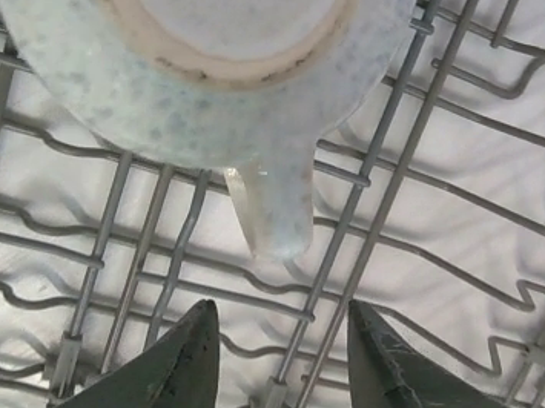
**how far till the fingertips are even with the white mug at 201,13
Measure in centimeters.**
To be level with the white mug at 201,13, the gripper must still advance 2.2 cm.

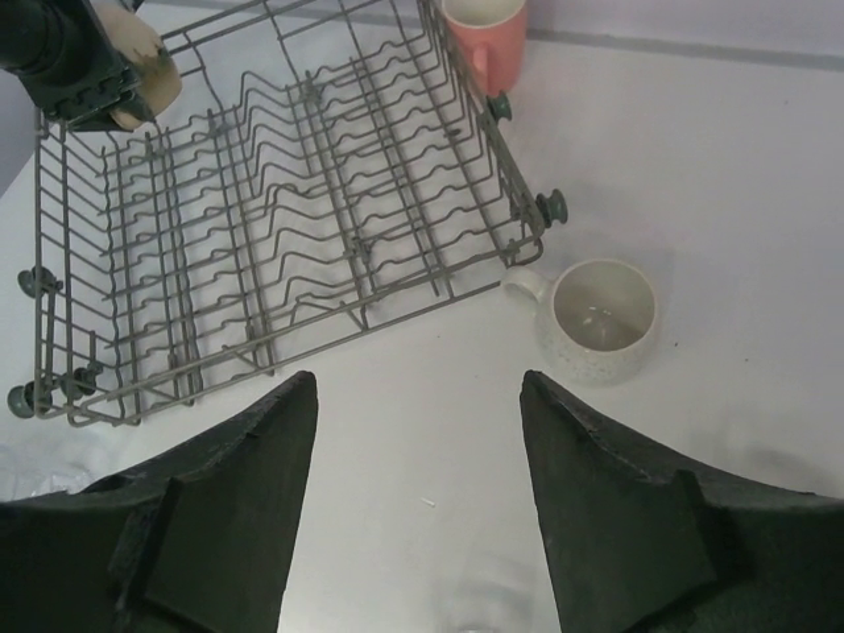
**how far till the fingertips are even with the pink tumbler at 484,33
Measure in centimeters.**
To be level with the pink tumbler at 484,33, the gripper must still advance 43.3 cm.

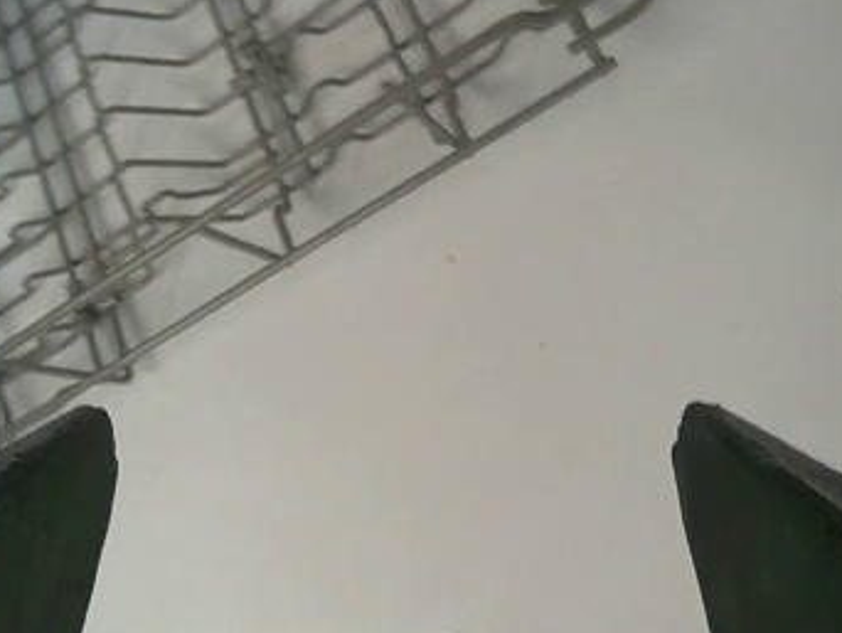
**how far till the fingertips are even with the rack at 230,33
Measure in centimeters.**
To be level with the rack at 230,33, the gripper must still advance 29.7 cm.

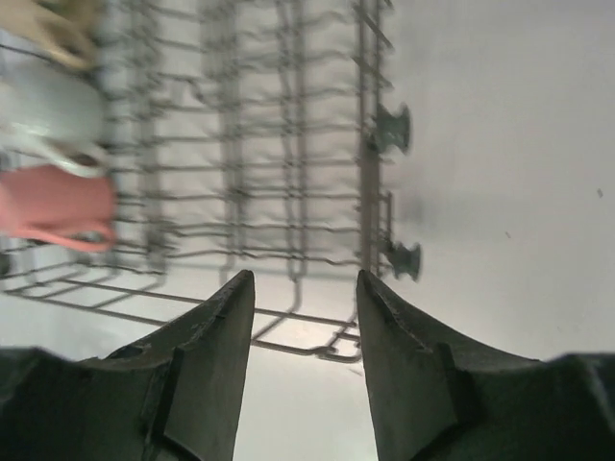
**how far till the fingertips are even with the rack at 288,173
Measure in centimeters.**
To be level with the rack at 288,173, the gripper must still advance 18.3 cm.

